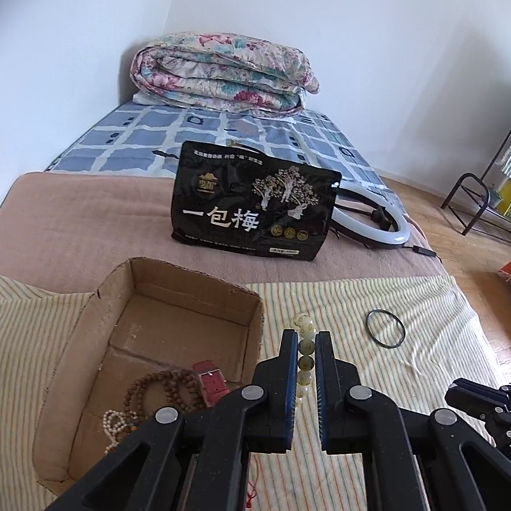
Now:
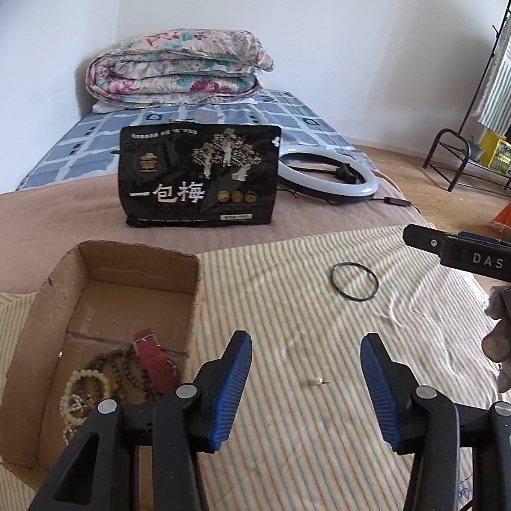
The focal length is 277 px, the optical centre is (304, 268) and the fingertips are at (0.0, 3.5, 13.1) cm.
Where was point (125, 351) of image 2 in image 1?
[175, 374]
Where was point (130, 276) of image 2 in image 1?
[181, 299]
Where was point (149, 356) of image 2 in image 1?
[216, 391]
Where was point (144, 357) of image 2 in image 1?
[212, 391]
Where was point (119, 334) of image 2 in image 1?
[167, 356]
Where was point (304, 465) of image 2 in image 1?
[333, 490]
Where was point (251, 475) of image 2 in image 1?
[288, 496]
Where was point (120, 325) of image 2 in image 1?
[168, 347]
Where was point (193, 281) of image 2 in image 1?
[249, 315]
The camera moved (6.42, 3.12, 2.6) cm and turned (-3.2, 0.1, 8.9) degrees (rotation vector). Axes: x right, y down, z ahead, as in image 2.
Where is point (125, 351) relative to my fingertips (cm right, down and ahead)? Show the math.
Same point in image 1: (175, 374)
Lens distortion: too large to triangulate
Depth ~ 22.6 cm
Right of the camera ~ -18.0 cm
Down from the camera ~ 8.3 cm
From the fingertips = (right, down, depth) - fingertips = (-18.0, 8.3, 22.6) - (0.0, 3.5, 13.1) = (-18.0, 4.8, 9.5) cm
Between the fingers? no
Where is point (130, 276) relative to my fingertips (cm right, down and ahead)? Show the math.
Same point in image 1: (181, 299)
Lens distortion: too large to triangulate
Depth ~ 27.7 cm
Right of the camera ~ -20.3 cm
Down from the camera ~ 1.0 cm
From the fingertips = (right, down, depth) - fingertips = (-20.3, 1.0, 27.7) - (0.0, 3.5, 13.1) = (-20.3, -2.5, 14.6) cm
Between the fingers? no
